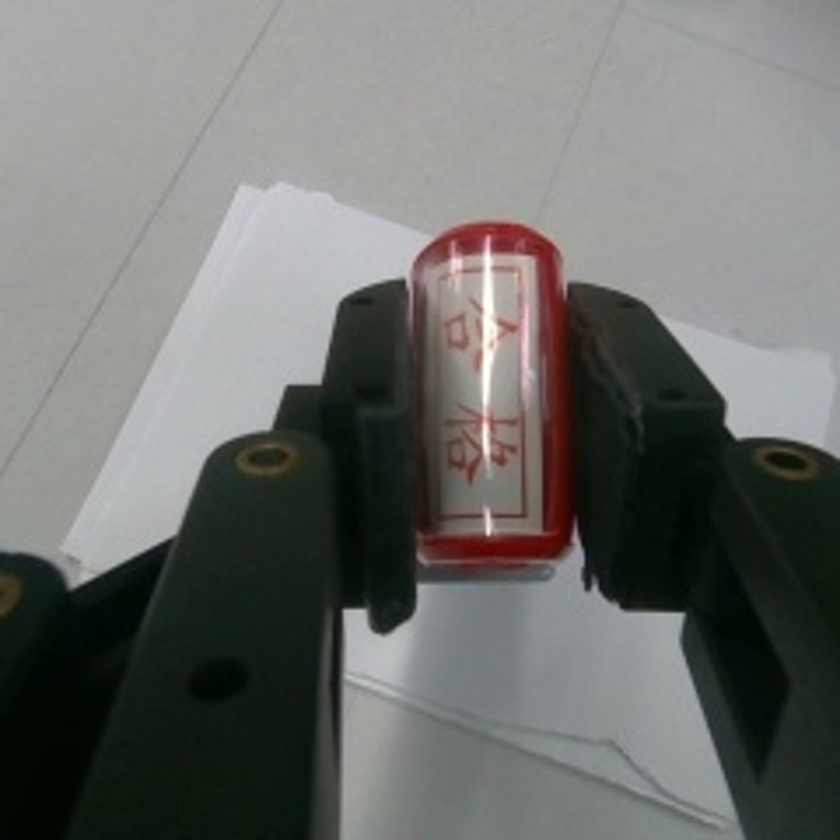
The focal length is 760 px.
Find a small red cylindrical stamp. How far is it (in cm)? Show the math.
Location: (488, 271)
Endpoints: (485, 222), (496, 561)
Size in the image = sqrt((496 - 485)^2 + (561 - 222)^2) = 339 px
Actual size: about 4.7 cm
Depth = focal length * actual size / size in the image = 760 * 4.7 / 339 = 10.5 cm
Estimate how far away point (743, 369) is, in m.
0.19
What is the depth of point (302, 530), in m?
0.07
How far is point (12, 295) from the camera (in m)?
0.18
